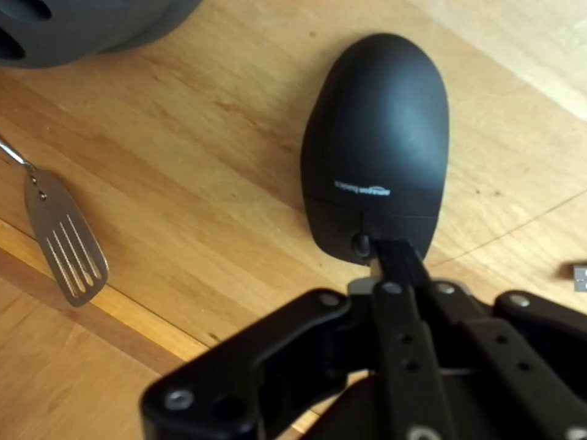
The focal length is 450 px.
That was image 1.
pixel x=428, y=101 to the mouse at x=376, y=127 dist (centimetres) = 2.1
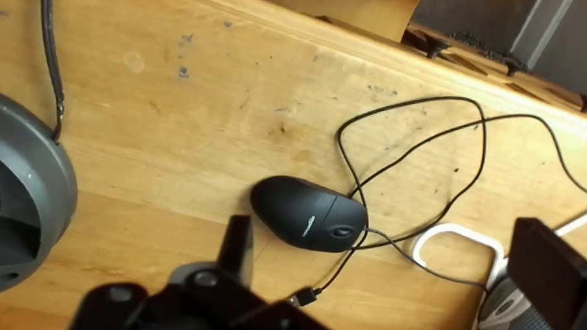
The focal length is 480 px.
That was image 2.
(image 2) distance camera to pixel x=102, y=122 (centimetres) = 37.6
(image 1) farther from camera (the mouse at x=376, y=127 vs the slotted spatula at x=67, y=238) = slotted spatula
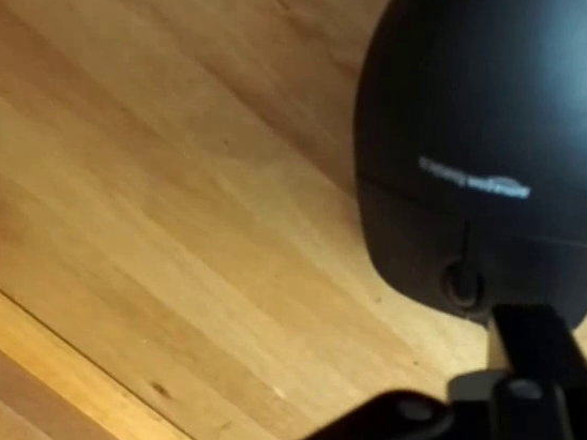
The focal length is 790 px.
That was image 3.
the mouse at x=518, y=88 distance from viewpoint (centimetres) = 13.8
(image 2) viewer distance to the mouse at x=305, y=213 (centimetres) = 40.5
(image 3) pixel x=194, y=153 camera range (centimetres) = 22.8
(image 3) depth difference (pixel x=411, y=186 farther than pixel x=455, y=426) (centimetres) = 3.8
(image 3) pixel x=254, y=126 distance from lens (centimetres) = 21.1
